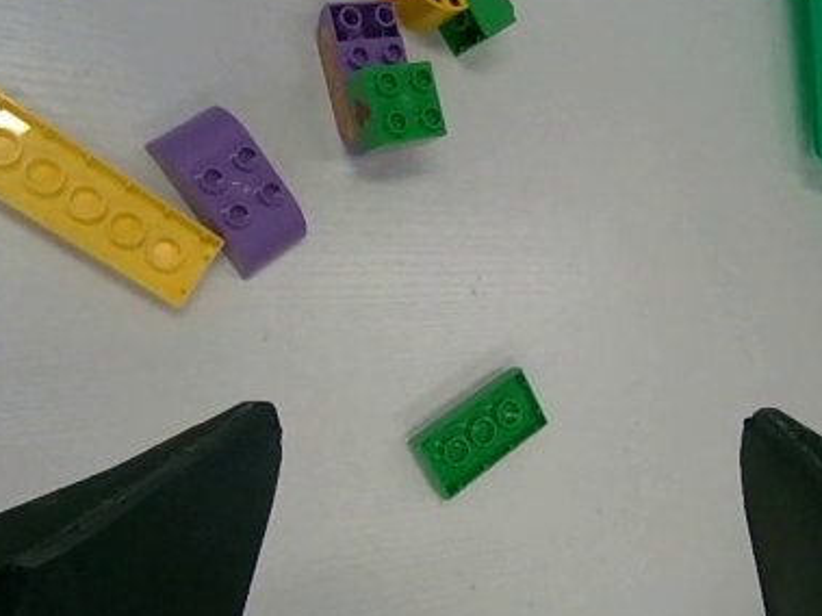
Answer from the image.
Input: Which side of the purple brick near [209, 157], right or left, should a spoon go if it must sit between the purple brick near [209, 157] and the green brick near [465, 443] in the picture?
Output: right
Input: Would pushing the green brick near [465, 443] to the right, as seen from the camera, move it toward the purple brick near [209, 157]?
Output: no
